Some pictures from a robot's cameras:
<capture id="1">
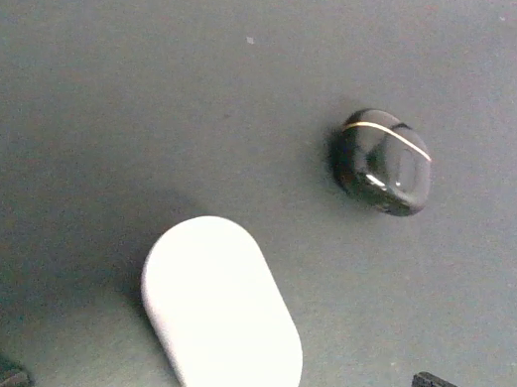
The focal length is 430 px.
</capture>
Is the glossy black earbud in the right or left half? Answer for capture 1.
right

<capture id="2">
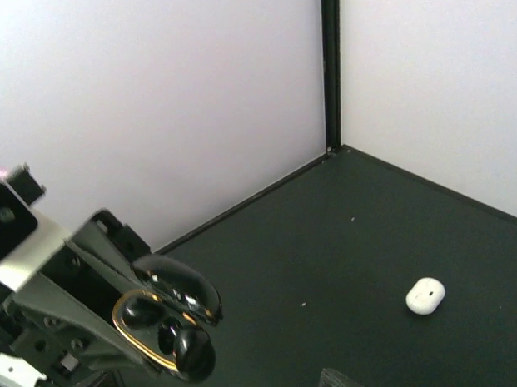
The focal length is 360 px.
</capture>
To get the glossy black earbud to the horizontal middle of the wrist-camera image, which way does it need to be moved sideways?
right

